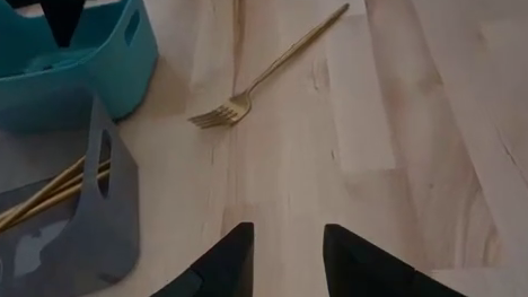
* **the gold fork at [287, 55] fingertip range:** 284 millimetres.
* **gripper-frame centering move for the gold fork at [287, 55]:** Right 14 millimetres, then up 48 millimetres.
